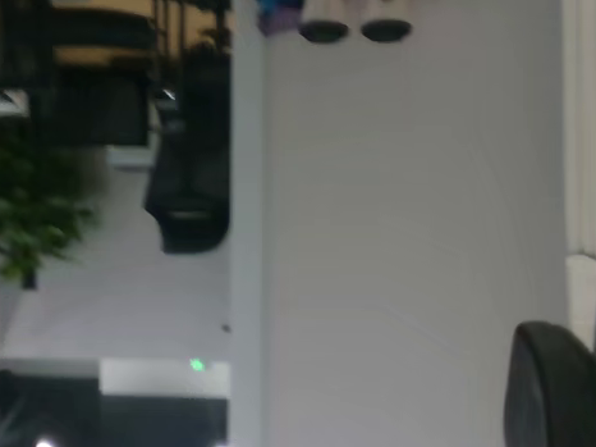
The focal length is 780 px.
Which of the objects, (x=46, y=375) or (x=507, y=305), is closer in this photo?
(x=507, y=305)

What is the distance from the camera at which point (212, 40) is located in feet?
11.373

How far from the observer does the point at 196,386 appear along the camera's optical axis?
20.323ft

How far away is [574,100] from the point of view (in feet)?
3.975

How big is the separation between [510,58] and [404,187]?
303mm

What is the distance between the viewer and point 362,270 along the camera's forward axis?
1.492 meters

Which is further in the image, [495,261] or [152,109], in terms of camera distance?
[152,109]

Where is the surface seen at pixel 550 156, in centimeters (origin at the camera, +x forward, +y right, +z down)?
(141.0, 45.5, -12.0)

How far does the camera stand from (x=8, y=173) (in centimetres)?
617.0

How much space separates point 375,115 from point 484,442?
636 millimetres

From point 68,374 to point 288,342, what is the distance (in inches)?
210.34

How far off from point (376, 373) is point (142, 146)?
1.915m

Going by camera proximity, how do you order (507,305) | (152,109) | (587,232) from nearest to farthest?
(587,232), (507,305), (152,109)

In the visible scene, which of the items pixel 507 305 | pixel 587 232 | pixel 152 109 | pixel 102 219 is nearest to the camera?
pixel 587 232

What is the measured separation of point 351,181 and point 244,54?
0.328 m

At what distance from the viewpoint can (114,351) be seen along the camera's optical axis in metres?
6.332

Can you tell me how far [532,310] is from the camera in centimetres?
142.3

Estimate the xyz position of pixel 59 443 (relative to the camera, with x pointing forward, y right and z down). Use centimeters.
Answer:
(648.4, -193.3, 178.5)

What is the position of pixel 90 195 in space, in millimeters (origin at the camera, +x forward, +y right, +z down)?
(6333, -1671, -228)

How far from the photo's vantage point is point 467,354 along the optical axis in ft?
4.764

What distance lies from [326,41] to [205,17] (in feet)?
6.470

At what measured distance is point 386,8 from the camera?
1384 mm

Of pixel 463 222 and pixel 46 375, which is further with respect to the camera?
pixel 46 375
